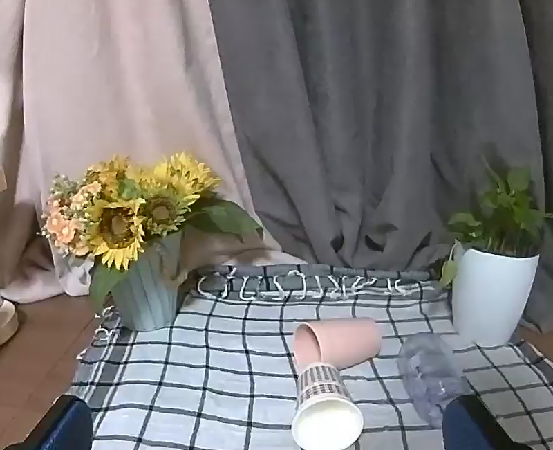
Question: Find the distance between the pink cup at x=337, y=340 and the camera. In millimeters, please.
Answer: 527mm

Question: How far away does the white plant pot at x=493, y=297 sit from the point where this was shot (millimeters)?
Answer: 569mm

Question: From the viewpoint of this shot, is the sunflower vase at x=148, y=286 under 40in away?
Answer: Yes

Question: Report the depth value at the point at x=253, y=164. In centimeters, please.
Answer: 77.8cm

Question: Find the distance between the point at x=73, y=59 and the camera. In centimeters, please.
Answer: 64.3cm

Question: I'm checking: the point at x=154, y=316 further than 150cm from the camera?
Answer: No

